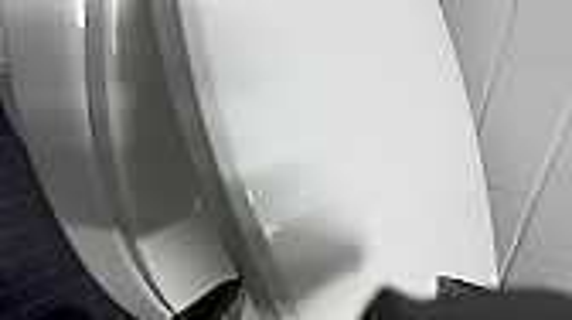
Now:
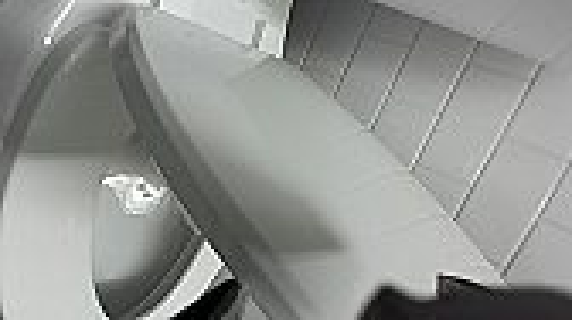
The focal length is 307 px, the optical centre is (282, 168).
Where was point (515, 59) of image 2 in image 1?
out of view
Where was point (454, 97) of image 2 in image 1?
out of view
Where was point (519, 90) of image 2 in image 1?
out of view
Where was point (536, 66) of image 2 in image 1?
out of view
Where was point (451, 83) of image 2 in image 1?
out of view
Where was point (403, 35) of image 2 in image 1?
out of view
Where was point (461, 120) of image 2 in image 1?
out of view
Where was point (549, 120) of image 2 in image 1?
out of view
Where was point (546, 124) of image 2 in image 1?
out of view
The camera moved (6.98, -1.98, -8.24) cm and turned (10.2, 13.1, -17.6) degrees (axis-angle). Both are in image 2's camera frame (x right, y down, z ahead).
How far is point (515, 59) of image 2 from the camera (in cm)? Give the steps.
In image 1: out of view, so can't triangulate
Estimated depth: about 45.8 cm
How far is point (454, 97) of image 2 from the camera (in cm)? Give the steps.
In image 1: out of view, so can't triangulate
Estimated depth: about 49.7 cm
